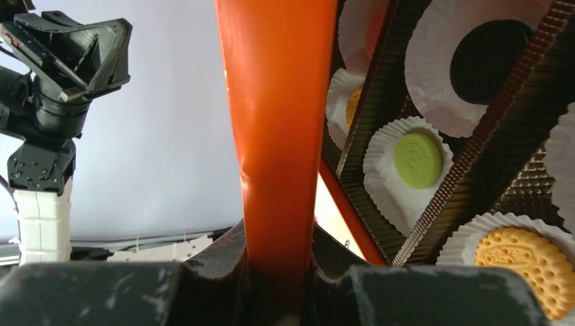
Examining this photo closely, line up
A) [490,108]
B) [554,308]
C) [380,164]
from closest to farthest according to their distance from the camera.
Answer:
[554,308], [490,108], [380,164]

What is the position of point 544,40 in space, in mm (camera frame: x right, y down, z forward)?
(115, -56, 130)

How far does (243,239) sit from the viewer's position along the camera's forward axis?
0.097m

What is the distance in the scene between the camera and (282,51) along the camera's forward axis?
0.172 feet

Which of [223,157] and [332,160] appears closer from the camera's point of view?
[332,160]

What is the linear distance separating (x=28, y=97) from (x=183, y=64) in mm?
348

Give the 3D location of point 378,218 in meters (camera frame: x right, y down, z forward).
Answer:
(0.076, 0.045, 0.246)

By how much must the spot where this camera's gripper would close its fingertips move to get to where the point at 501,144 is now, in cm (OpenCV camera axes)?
(11.8, -3.1, 0.6)

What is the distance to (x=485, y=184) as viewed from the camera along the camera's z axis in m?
0.169

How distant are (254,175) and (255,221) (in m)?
0.014

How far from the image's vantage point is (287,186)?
2.69 inches

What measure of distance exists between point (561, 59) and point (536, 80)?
0.011 m

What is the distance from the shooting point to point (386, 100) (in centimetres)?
24.0

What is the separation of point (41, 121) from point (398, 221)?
433 millimetres

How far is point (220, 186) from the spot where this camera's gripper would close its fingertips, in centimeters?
77.4

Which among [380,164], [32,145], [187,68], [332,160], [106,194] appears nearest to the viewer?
[380,164]

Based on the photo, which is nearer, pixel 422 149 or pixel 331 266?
pixel 331 266

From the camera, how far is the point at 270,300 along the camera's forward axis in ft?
0.295

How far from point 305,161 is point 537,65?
0.138 m

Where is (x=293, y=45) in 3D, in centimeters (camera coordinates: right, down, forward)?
(0.1, -2.1, 5.2)

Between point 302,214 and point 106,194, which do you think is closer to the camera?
point 302,214

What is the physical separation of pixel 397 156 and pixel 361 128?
38 mm

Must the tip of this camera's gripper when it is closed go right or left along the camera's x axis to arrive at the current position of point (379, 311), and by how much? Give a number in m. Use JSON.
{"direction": "right", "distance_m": 0.018}

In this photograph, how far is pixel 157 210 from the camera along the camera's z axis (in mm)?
889

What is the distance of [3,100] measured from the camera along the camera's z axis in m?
0.338

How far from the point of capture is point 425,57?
0.670 feet

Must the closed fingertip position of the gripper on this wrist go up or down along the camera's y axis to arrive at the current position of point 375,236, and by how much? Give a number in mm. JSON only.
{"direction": "down", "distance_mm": 35}
